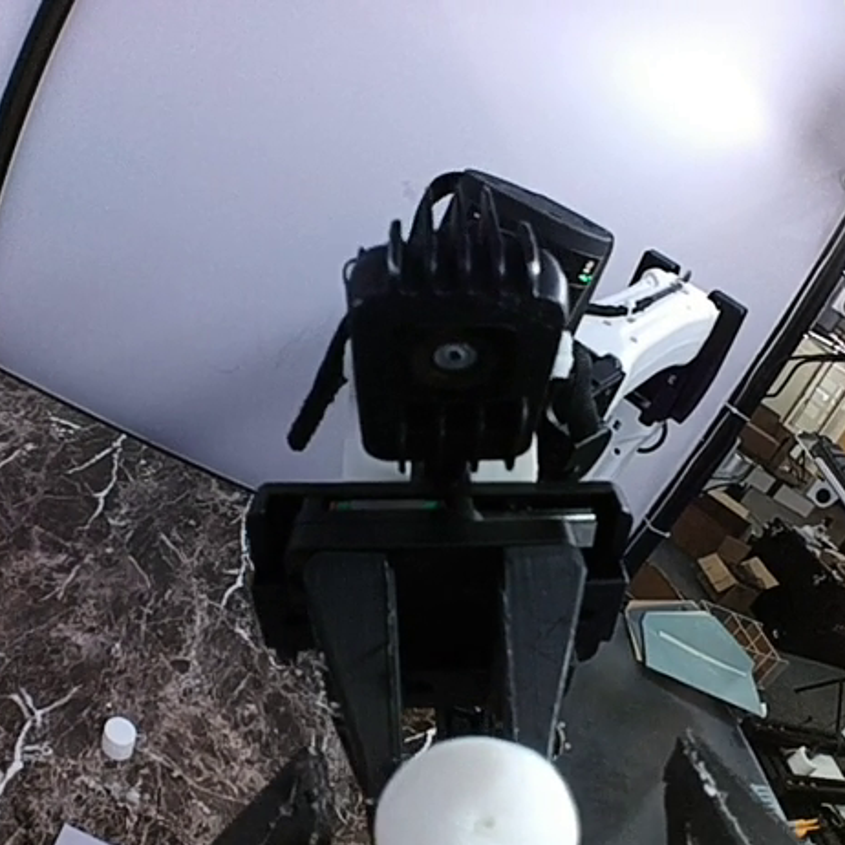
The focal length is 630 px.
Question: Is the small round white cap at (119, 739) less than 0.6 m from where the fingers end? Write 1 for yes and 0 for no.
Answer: 1

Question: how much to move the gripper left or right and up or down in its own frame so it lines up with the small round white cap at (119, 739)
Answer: 0.255 m to the left / 0.238 m down

